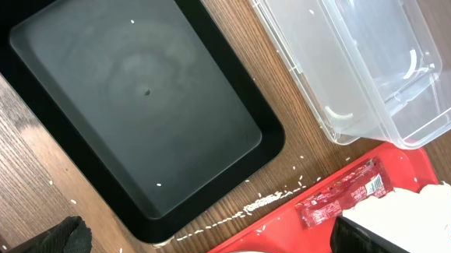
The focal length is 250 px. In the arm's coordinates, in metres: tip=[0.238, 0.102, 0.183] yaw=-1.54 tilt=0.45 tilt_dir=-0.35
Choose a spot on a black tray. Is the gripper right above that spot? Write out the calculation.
Black tray: at (125, 71)
Spot straight below the gripper: (179, 162)
Offset right in the image ≈ -0.060 m
Offset up in the image ≈ 0.101 m
Image right, in the arm's axes = (cos(yaw), sin(yaw)) = (cos(-1.54), sin(-1.54)) = (0.031, -1.000)
Image up, in the arm's axes = (-sin(yaw), cos(yaw)) = (1.000, 0.031)
Move = offset right × image right + offset up × image up = -0.060 × (0.031, -1.000) + 0.101 × (1.000, 0.031) = (0.099, 0.063) m
Target = tip + move = (0.238, 0.102) + (0.099, 0.063) = (0.337, 0.165) m
Length of the move = √(0.099² + 0.063²) = 0.117 m
Lined up (within 0.02 m)? 0.117 ≥ 0.02, so no
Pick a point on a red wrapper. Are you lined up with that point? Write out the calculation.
Red wrapper: at (364, 182)
Spot straight below the gripper: (179, 162)
Offset right in the image ≈ 0.233 m
Offset up in the image ≈ -0.028 m
Image right, in the arm's axes = (cos(yaw), sin(yaw)) = (cos(-1.54), sin(-1.54)) = (0.031, -1.000)
Image up, in the arm's axes = (-sin(yaw), cos(yaw)) = (1.000, 0.031)
Move = offset right × image right + offset up × image up = 0.233 × (0.031, -1.000) + (-0.028) × (1.000, 0.031) = (-0.021, -0.234) m
Target = tip + move = (0.238, 0.102) + (-0.021, -0.234) = (0.217, -0.132) m
Length of the move = √((-0.021)² + (-0.234)²) = 0.235 m
Lined up (within 0.02 m)? 0.235 ≥ 0.02, so no
